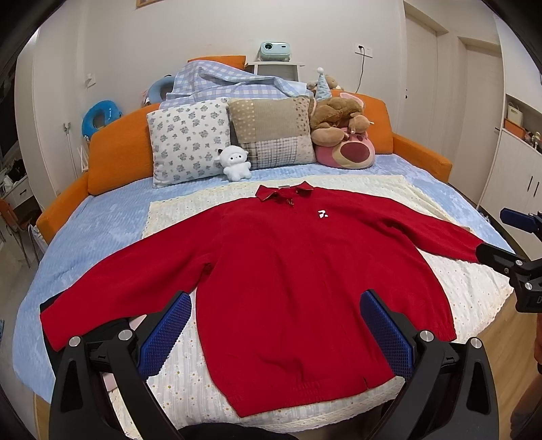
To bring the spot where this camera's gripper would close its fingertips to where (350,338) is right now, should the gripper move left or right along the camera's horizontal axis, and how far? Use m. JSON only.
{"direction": "right", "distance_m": 0.140}

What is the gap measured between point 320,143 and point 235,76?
0.607m

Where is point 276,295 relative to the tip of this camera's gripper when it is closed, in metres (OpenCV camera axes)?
(0.010, 0.091, 0.283)

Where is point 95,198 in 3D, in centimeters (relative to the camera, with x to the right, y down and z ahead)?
(-99.7, -19.8, 86.9)

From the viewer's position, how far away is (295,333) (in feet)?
1.138

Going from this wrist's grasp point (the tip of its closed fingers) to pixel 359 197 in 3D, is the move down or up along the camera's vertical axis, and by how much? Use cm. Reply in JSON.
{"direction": "up", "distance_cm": 16.1}

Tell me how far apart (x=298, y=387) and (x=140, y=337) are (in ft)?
0.978

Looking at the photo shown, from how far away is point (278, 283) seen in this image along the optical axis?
1.432 ft

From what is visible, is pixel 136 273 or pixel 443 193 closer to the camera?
pixel 136 273

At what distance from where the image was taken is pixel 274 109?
33.11 inches

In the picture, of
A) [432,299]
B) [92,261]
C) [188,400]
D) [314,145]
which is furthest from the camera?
[314,145]

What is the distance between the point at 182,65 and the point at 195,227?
3.710ft

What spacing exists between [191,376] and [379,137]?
1432 mm

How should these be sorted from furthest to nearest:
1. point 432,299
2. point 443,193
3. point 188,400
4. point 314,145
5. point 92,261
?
point 314,145
point 443,193
point 92,261
point 432,299
point 188,400

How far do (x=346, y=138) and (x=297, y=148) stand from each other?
0.258 m

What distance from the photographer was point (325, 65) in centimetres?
105.8

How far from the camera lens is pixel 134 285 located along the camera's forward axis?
0.370 meters

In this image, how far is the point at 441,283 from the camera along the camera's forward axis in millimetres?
397

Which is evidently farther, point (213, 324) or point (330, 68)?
point (330, 68)

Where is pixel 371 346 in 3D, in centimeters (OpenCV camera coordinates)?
(17.6, 20.0, 30.3)

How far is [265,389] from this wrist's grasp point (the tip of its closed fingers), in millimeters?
253

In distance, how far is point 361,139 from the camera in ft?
3.147

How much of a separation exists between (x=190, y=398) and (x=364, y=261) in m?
0.468

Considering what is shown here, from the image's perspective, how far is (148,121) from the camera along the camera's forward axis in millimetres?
787

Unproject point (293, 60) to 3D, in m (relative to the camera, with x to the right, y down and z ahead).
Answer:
(0.137, -1.120, 1.012)

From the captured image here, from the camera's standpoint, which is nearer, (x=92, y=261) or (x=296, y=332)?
(x=296, y=332)

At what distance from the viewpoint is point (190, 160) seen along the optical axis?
85.2 cm
